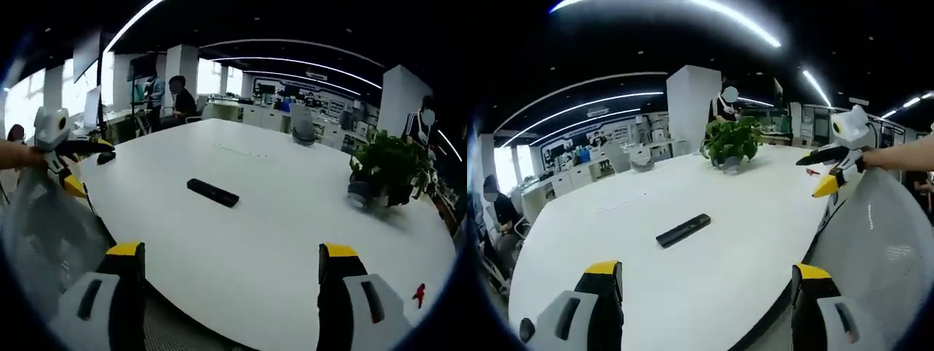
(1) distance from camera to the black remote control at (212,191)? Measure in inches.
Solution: 15.7
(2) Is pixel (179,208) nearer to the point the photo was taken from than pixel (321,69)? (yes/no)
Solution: Yes
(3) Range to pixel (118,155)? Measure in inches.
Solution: 23.0
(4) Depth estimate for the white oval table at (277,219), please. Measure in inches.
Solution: 13.5
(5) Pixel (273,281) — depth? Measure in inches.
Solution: 8.3
